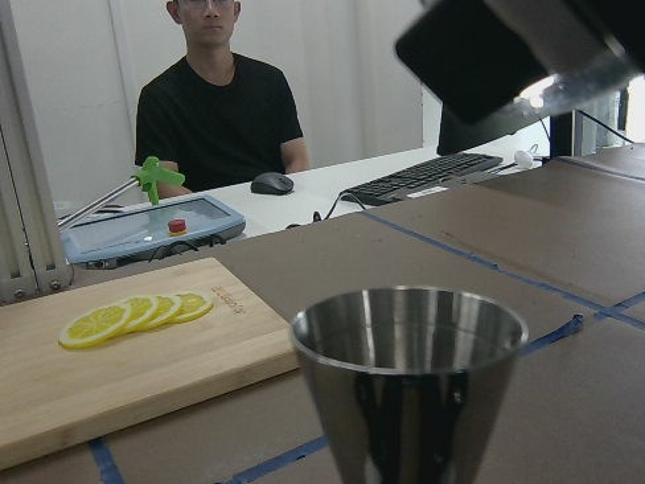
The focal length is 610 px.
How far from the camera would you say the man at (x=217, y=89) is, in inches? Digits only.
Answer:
69.1
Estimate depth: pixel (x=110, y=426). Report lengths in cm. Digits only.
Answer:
41.0
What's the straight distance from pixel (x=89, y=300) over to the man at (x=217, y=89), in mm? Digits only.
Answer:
1276
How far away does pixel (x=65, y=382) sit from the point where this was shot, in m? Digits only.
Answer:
0.447
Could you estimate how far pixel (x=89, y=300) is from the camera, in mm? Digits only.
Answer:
579
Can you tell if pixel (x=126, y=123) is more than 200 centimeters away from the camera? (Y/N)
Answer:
Y
